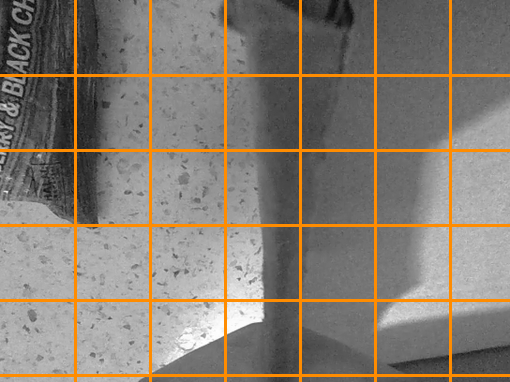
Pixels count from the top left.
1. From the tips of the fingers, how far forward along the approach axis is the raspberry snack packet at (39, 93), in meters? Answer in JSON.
{"estimate_m": 0.041}
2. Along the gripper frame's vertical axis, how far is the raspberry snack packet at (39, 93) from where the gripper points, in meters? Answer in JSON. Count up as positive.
{"up_m": 0.056}
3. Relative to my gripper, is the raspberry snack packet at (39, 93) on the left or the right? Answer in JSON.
{"estimate": "left"}
